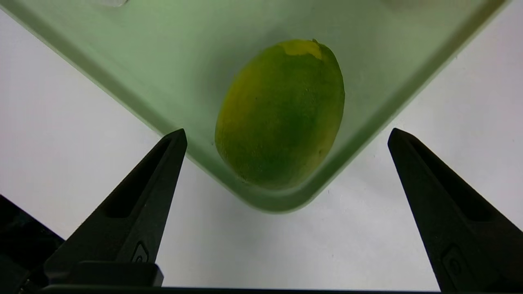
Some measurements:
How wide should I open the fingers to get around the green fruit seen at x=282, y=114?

5.9 centimeters

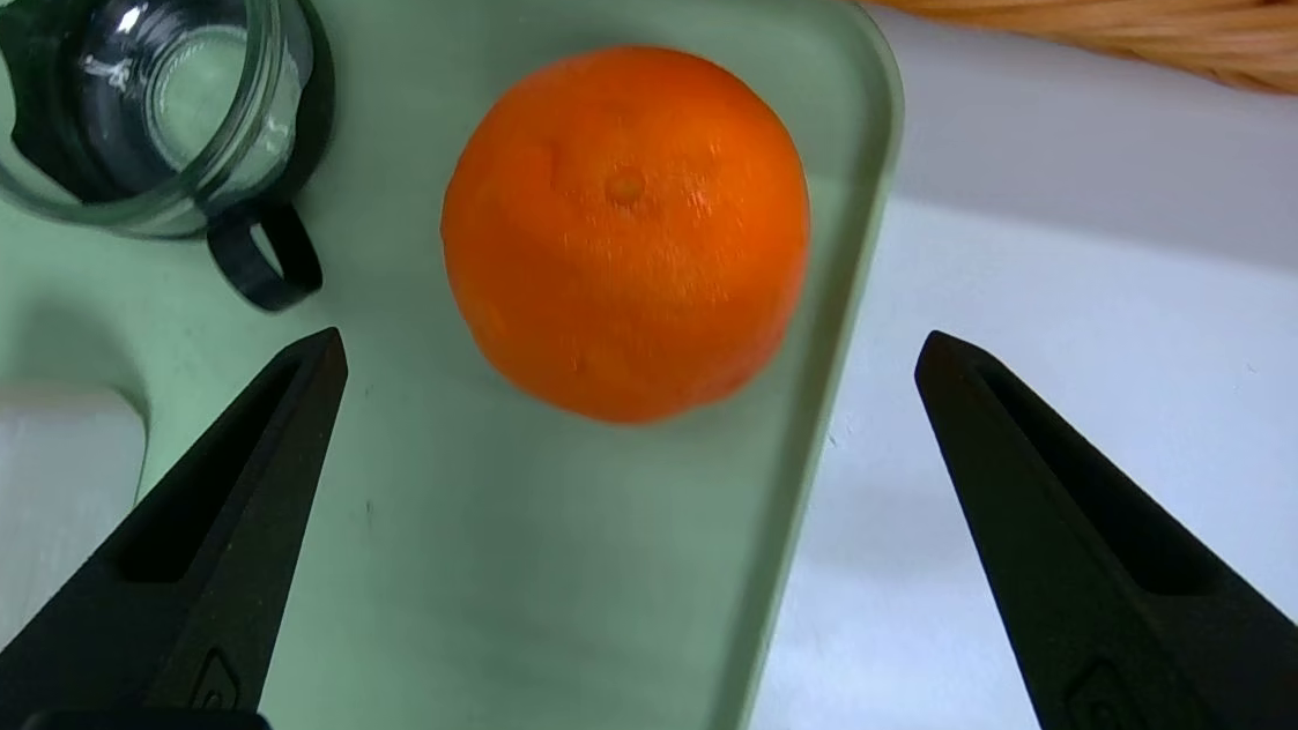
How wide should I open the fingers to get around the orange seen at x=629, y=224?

6.8 centimeters

